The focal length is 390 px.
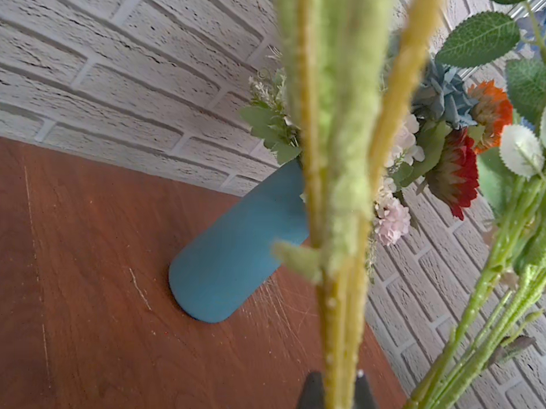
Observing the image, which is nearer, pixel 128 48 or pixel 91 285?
pixel 91 285

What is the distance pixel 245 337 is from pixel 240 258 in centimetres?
13.8

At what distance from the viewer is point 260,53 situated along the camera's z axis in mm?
569

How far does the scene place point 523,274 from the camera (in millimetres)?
196

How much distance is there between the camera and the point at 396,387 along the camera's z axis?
28.98 inches

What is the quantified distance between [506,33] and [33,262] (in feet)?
1.44

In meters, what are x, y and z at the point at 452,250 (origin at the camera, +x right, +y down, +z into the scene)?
(0.371, 0.089, 0.760)

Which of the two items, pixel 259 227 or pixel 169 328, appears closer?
pixel 259 227

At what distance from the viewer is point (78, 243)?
463mm

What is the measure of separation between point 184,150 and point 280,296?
270 mm

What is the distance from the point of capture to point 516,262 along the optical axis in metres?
0.20

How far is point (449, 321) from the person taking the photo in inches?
29.47

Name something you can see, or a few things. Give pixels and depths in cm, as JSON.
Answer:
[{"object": "red daisy", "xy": [455, 176], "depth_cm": 38.7}, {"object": "orange daisy", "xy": [491, 109], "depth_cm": 41.3}]

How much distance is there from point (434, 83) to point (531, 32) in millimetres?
196

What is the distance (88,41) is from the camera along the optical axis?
1.524 ft

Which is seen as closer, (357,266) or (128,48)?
(357,266)

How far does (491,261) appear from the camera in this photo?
0.20 meters

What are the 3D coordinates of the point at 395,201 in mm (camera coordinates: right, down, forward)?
(112, -2, 339)
